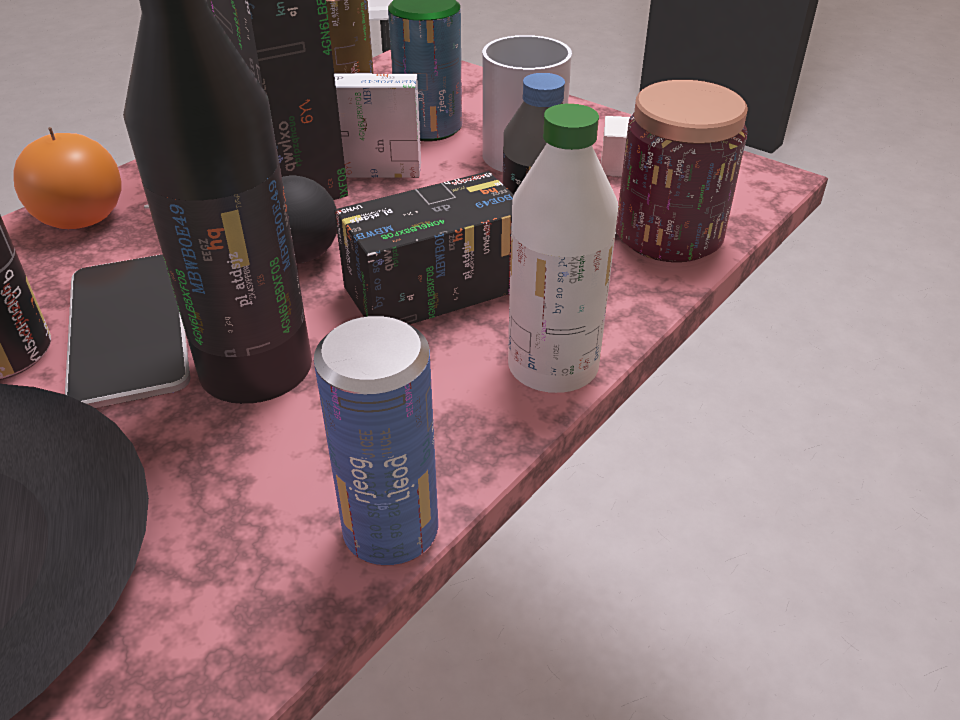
- Say whether the phone seen at [124, 334] is located less than 400 mm from the camera that shot this. Format: JSON
- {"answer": false}
- Say whether the can seen at [432, 59] is located less than 1500 mm from the camera that shot this. Format: JSON
- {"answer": true}
- Say whether the spot at pixel [244, 502] is located less than 900 mm from the camera that shot this. Format: JSON
- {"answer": true}
- Say whether the spot at pixel [174, 22] is located less than 900 mm from the camera that shot this. Format: JSON
- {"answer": true}
- Say whether the spot at pixel [107, 253] is located less than 1600 mm from the camera that shot this. Format: JSON
- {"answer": true}
- Say whether the box seen at [379, 125] is located less than 500 mm from the camera that shot this. Format: JSON
- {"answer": false}
- Which is further off, the spot at pixel [281, 139] or the bottle seen at [561, 257]? Format: JSON
- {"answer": "spot at pixel [281, 139]"}
- How far into the scene is the spot at pixel [252, 662], counting from the camera, in mm? Format: JSON
- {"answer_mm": 419}
